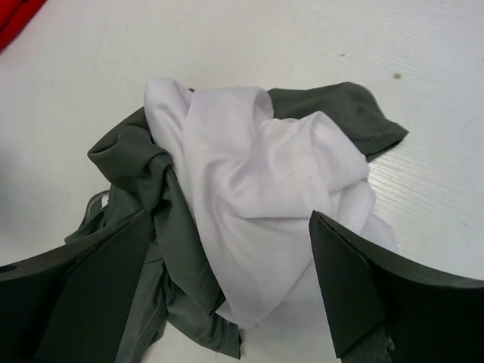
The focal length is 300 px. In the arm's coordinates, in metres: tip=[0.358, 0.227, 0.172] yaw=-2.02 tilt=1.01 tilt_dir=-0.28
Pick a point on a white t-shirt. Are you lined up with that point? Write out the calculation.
White t-shirt: at (265, 197)
Spot straight below the gripper: (251, 218)
Offset right in the picture ≈ 0.009 m
Offset up in the picture ≈ 0.014 m
Picture right, in the arm's axes = (cos(yaw), sin(yaw)) = (cos(-2.02), sin(-2.02)) = (-0.434, -0.901)
Picture up, in the arm's axes = (-sin(yaw), cos(yaw)) = (0.901, -0.434)
Move = offset right × picture right + offset up × picture up = 0.009 × (-0.434, -0.901) + 0.014 × (0.901, -0.434) = (0.009, -0.014) m
Target = tip + move = (0.358, 0.227) + (0.009, -0.014) = (0.367, 0.213) m
Distance to move = √(0.009² + (-0.014)²) = 0.017 m
Lined up (within 0.02 m)? 0.017 < 0.02, so yes
